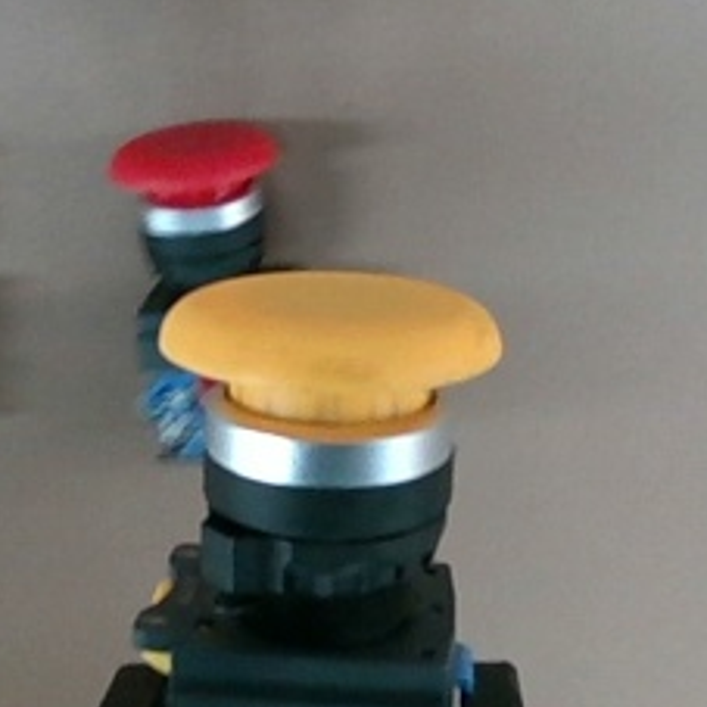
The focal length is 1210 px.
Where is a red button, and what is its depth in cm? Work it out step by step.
Pixel: (204, 163)
Opposite edges: (110, 165), (272, 165)
Apparent span = 272 − 110 = 162 px
Actual span ≈ 3.7 cm
Distance = focal length × actual span / apparent span = 1210 × 3.7 / 162 = 27.6 cm
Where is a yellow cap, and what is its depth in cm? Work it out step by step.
Pixel: (306, 344)
Opposite edges: (163, 348), (499, 348)
Apparent span = 499 − 163 = 336 px
Actual span ≈ 3.9 cm
Distance = focal length × actual span / apparent span = 1210 × 3.9 / 336 = 14.0 cm
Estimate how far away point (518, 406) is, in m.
0.32
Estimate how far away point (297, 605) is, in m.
0.14
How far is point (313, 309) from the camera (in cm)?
14.7
